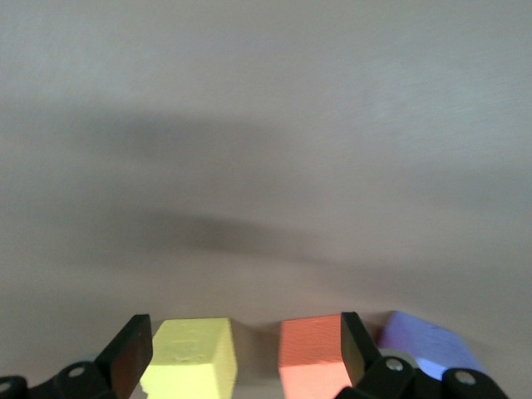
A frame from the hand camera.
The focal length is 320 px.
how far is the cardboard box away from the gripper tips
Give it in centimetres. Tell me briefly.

I don't see any cardboard box in this image.

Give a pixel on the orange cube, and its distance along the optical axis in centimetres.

x=312, y=358, 24.4 cm

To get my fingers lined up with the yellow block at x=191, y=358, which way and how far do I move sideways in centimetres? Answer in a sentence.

I need to move sideways to line up with the yellow block at x=191, y=358, and the move is 4.9 cm left.

